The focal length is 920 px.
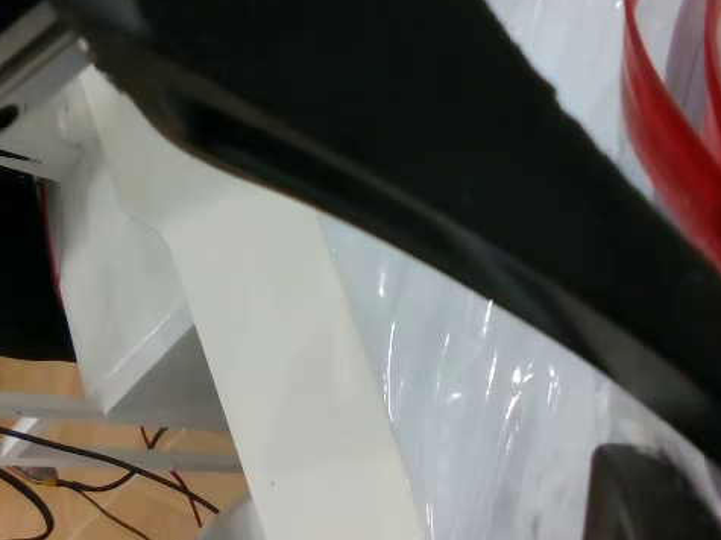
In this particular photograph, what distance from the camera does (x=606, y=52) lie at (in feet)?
0.988

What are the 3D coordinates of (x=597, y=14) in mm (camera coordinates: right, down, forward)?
(77, -83, 306)

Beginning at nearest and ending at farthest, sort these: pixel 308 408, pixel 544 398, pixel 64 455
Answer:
pixel 544 398, pixel 308 408, pixel 64 455

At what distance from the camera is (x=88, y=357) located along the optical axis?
105.3 centimetres

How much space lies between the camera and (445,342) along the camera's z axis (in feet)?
1.074

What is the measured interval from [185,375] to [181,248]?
23.80 inches

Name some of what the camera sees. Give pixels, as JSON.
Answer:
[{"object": "zipper", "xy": [691, 167]}]

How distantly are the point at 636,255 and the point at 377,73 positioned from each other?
0.028 metres

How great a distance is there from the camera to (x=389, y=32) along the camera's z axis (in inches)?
2.95

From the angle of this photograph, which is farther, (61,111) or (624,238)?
(61,111)

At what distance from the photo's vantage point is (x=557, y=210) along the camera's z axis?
79 mm

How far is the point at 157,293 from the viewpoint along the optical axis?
977mm

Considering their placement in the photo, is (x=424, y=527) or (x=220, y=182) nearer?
(x=424, y=527)

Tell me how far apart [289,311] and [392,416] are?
0.234ft

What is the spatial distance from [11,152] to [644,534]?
1.074 metres

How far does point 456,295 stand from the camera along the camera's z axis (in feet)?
1.074

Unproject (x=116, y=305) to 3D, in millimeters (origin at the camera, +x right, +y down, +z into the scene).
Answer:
(-274, 40, 1024)

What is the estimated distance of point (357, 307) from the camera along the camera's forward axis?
14.12 inches
